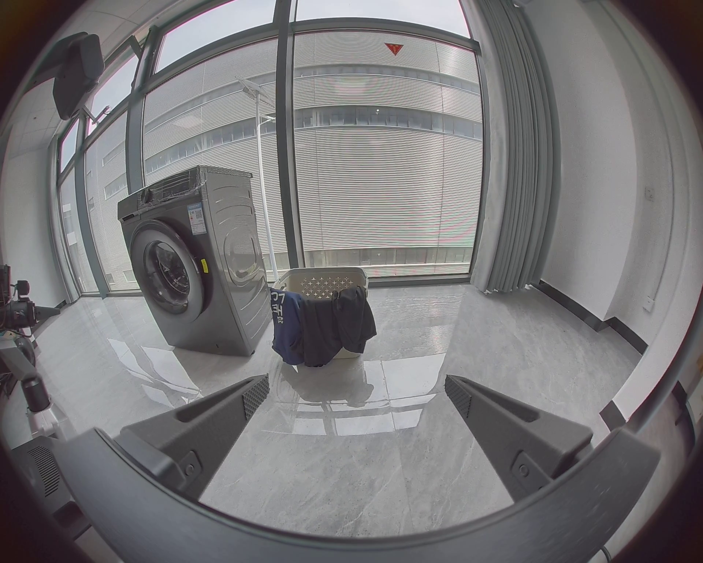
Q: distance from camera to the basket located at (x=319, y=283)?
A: That's 93.4 centimeters.
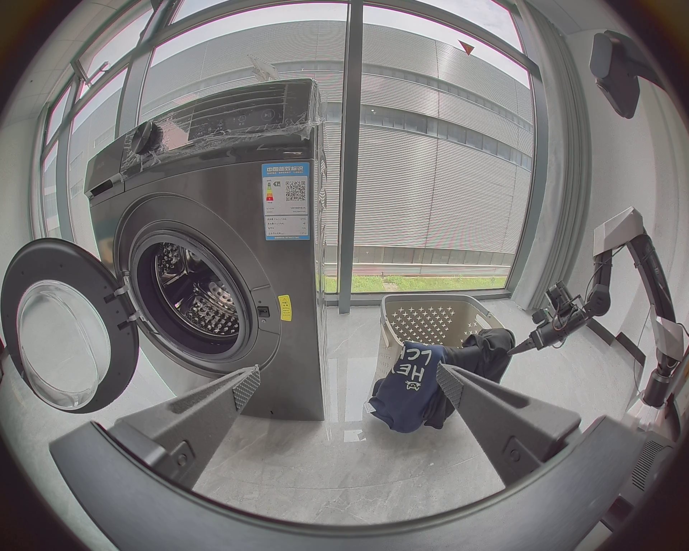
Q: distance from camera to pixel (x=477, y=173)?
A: That's 96.7 centimeters.
